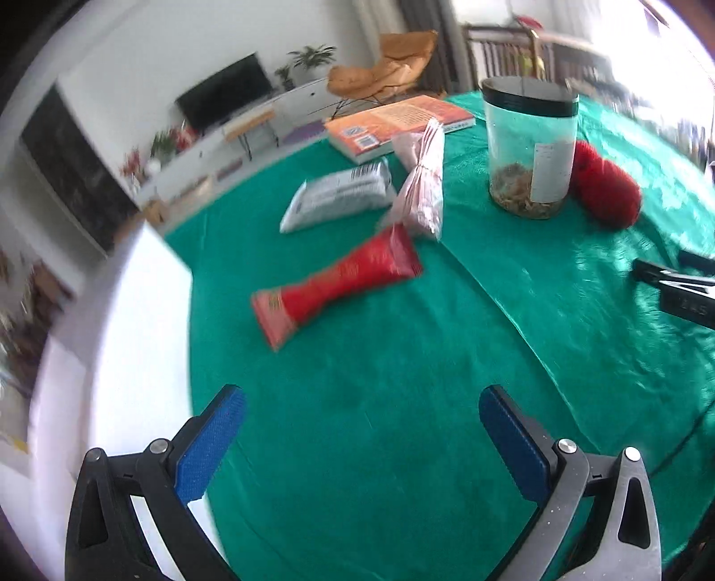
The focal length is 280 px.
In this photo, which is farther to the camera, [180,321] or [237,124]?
[237,124]

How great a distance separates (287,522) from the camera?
133 millimetres

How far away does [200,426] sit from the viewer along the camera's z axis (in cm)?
7.4

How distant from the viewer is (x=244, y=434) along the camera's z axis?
0.176 m

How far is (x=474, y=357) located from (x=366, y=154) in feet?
0.960

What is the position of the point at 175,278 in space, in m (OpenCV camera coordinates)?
(-0.215, -0.033, 0.263)

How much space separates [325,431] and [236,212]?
0.346 m

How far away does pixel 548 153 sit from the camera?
0.150 m

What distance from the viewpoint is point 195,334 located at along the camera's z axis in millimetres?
249

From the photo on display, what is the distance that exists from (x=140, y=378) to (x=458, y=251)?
10.66 inches

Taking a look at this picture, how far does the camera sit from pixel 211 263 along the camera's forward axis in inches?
12.31

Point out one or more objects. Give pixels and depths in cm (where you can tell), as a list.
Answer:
- white board (116, 358)
- red snack packet (335, 284): 19.7 cm
- grey pouch (340, 197): 26.4 cm
- orange book (398, 123): 34.2 cm
- pink bag (422, 188): 22.4 cm

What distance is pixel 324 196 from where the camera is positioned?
27.8 centimetres

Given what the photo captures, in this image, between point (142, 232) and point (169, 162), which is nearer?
point (142, 232)

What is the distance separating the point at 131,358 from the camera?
15.0cm

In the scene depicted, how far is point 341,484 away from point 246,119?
2.734m

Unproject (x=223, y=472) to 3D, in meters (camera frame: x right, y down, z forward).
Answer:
(-0.105, 0.126, 0.161)
